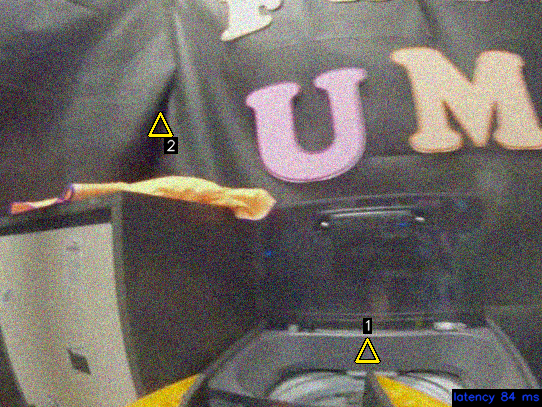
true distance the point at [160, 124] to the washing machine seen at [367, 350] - 829 millimeters
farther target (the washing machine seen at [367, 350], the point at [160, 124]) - the point at [160, 124]
